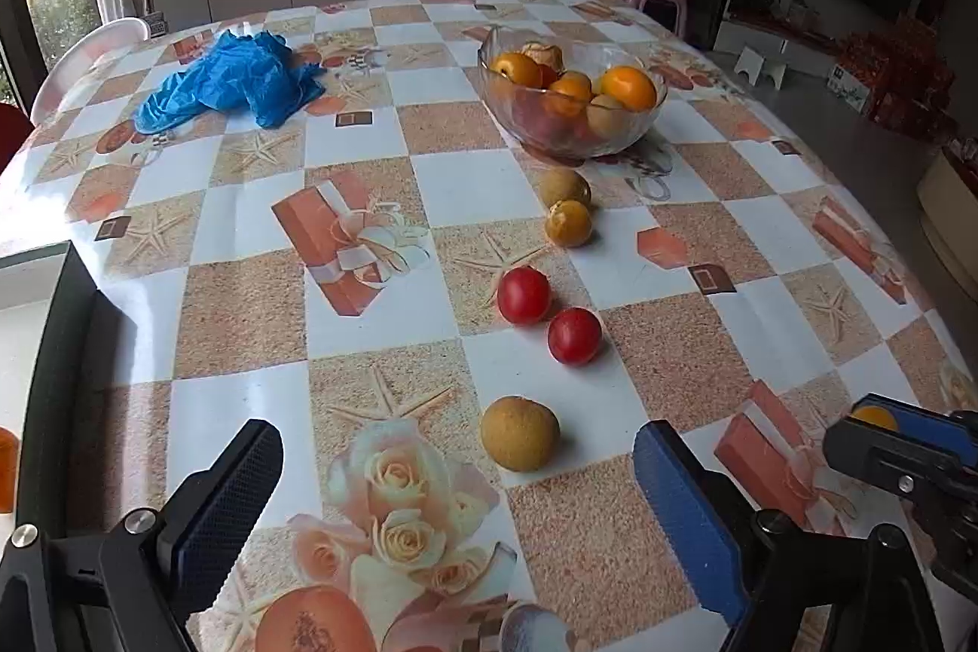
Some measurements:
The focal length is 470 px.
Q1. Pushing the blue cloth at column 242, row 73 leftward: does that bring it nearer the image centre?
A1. no

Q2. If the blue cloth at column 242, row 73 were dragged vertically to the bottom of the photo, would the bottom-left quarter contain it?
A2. yes

